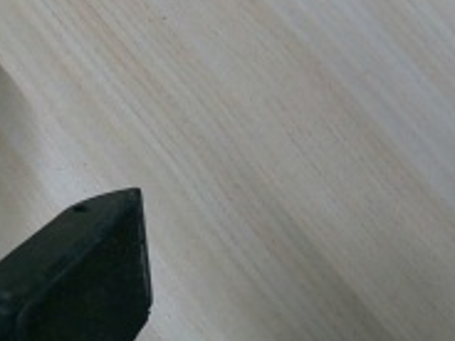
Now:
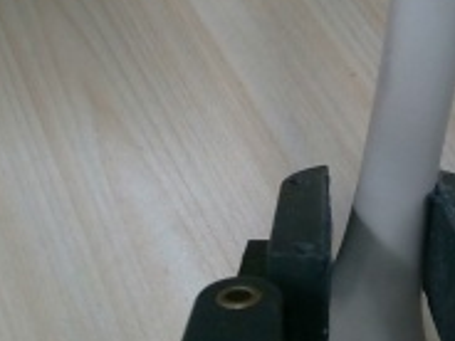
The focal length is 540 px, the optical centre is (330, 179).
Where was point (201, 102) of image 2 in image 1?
out of view
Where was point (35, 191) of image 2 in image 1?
out of view
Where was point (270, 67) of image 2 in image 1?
out of view
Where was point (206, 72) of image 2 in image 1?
out of view
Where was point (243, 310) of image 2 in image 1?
on the gripper
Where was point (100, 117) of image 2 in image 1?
out of view
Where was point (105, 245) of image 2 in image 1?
out of view
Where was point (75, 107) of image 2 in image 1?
out of view
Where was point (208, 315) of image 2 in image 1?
on the gripper
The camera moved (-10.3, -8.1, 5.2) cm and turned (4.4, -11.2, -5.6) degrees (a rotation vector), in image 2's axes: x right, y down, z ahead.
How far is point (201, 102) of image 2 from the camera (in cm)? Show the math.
In image 1: out of view, so can't triangulate
Depth by eye ≈ 15.1 cm
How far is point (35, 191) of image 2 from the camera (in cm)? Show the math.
In image 1: out of view, so can't triangulate
Depth by eye ≈ 15.1 cm
